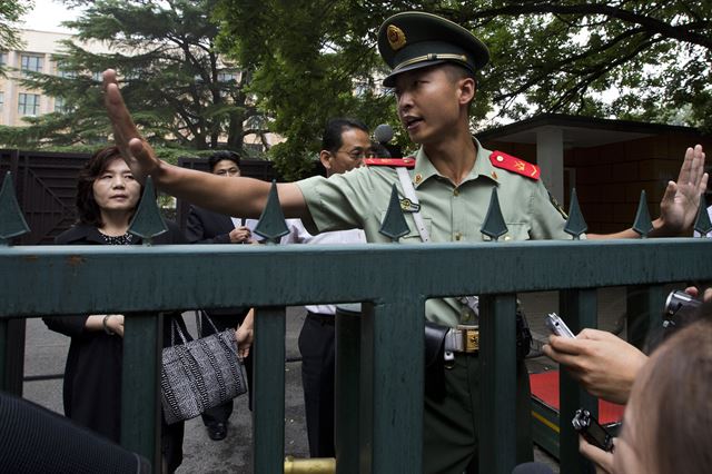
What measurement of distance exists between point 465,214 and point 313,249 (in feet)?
3.03

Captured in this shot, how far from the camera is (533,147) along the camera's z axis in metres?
10.2

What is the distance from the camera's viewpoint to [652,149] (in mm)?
9992

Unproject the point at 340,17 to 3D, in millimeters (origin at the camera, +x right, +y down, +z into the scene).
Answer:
(-188, -2756, 6379)

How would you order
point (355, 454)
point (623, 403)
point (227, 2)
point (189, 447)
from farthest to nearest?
point (227, 2)
point (189, 447)
point (355, 454)
point (623, 403)

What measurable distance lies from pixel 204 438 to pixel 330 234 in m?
1.78

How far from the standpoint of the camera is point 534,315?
725 cm

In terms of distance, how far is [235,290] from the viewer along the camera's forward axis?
743 mm

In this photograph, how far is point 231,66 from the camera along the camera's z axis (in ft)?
72.4

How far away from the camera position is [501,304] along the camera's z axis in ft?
2.97

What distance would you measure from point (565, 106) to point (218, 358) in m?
10.8

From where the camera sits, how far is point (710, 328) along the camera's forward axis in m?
0.55

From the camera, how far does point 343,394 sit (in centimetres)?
101

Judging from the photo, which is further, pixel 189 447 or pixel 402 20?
pixel 189 447

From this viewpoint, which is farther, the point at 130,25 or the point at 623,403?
the point at 130,25

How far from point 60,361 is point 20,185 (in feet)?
19.9

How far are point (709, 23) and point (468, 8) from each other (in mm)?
3503

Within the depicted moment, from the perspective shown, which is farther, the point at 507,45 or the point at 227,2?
the point at 507,45

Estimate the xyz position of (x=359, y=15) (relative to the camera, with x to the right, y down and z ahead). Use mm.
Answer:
(47, -2696, 6176)

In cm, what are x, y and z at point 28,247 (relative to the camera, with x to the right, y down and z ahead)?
(-45, 1, 69)

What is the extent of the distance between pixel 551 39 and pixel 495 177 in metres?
8.64

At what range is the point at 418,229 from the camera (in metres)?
1.54

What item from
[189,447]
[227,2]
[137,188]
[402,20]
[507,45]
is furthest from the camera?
[507,45]
